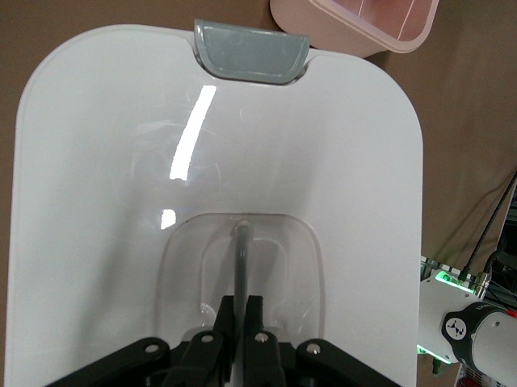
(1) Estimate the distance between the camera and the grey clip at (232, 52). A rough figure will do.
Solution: approximately 160 millimetres
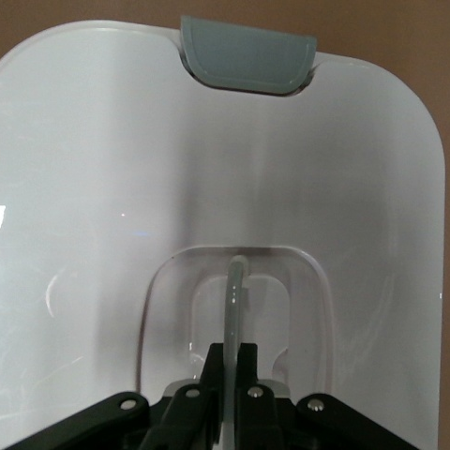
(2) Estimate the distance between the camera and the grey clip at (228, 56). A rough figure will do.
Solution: approximately 169 millimetres
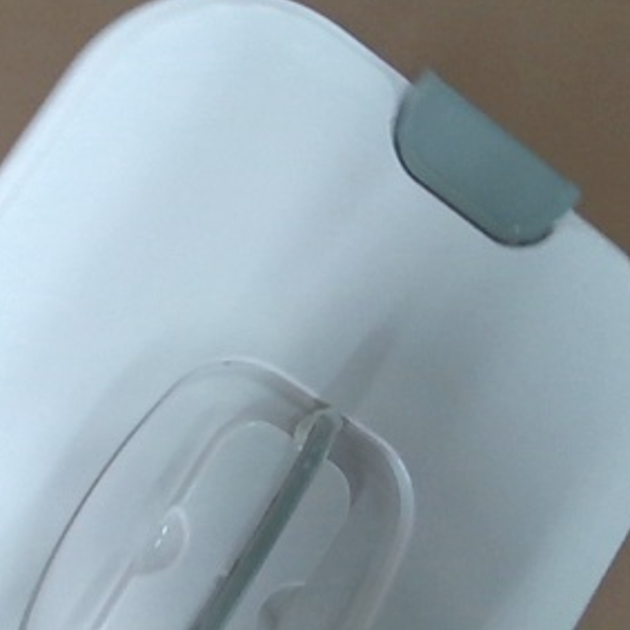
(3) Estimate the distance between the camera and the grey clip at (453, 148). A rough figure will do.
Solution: approximately 284 millimetres
